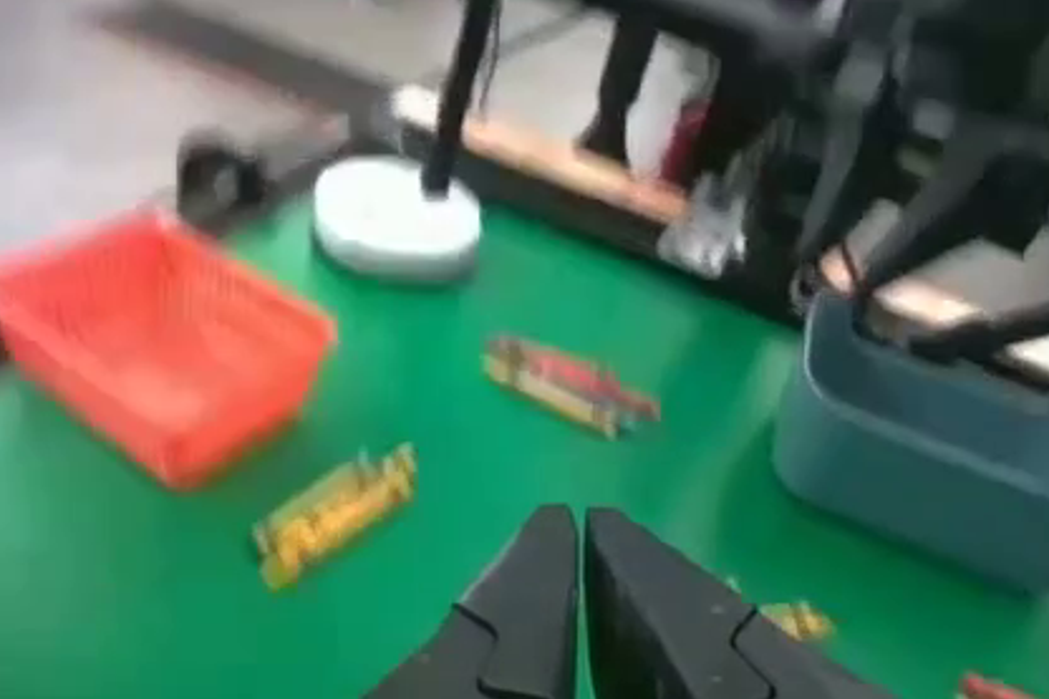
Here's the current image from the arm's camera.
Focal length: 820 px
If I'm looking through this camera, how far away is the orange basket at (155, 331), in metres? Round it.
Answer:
0.48 metres
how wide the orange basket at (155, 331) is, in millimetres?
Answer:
158 millimetres
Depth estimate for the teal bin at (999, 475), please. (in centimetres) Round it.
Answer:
43 centimetres
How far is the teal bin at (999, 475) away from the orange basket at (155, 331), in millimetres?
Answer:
477 millimetres
